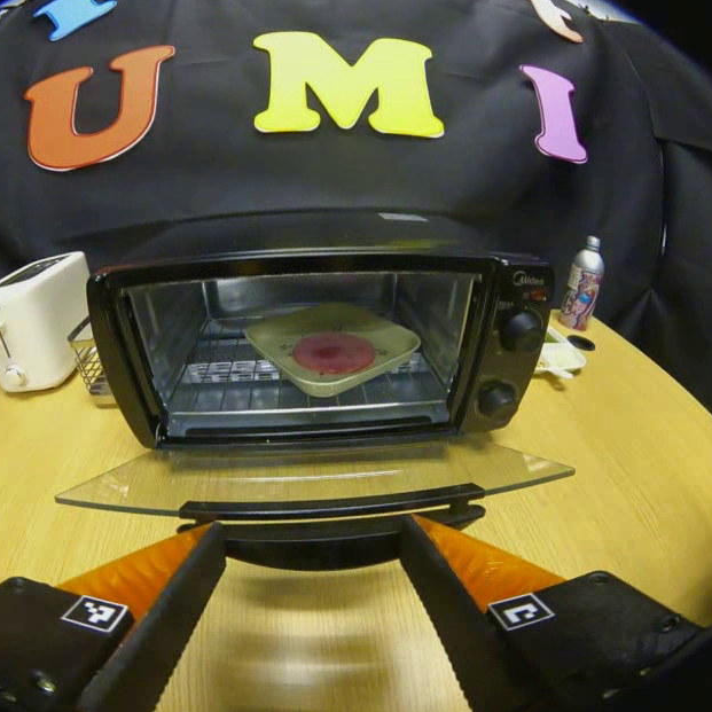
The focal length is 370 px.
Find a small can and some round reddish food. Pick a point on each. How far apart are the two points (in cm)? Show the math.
Small can: pixel (581, 287), depth: about 44.4 cm
Round reddish food: pixel (333, 352), depth: about 33.0 cm
Offset in the image plane: about 42.0 cm
Depth offset = 44.4 - 33.0 = 11.4 cm
Total distance = sqrt(offset in the image plane^2 + depth offset^2) = sqrt(42.0^2 + 11.4^2) = 43.5 cm
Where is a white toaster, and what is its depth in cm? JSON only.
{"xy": [26, 312], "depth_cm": 31.5}
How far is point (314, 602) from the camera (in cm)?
19.1
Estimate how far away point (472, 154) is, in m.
0.480
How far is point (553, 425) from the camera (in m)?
0.315
